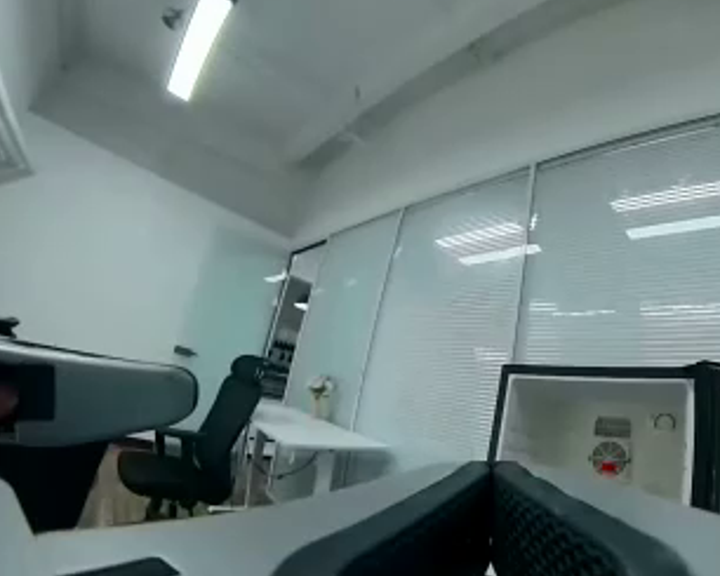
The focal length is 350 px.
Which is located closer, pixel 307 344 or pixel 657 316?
pixel 657 316

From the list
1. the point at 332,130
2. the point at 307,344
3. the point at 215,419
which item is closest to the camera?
the point at 215,419

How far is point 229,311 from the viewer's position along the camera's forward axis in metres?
3.88

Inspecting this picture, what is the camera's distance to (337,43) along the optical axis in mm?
2617

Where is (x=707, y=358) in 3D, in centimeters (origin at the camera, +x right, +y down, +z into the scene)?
(108.1, 24.5, 76.4)

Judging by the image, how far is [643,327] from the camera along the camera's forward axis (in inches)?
38.73

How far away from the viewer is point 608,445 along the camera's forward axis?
0.63m

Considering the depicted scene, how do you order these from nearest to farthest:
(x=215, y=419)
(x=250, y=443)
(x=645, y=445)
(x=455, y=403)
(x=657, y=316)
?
(x=645, y=445) → (x=657, y=316) → (x=455, y=403) → (x=215, y=419) → (x=250, y=443)

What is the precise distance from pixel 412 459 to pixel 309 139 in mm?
3186

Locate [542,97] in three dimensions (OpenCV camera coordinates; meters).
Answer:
(1.018, -1.175, 1.782)

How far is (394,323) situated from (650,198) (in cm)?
159.2

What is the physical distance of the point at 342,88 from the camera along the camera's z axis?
307.5 cm

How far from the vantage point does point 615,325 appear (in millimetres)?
1081

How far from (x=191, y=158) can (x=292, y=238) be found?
1398mm

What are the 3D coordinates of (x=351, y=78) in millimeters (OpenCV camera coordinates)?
(-164, -1808, 2948)

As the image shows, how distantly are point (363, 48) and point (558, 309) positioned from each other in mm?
2536

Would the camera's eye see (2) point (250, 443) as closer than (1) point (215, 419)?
No

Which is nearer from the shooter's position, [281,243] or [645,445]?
[645,445]

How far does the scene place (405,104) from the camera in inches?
123.62

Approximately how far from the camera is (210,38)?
220.4cm

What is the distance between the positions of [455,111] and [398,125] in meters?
0.78

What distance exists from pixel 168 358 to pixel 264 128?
250.7 cm

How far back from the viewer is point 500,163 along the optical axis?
1.90 meters
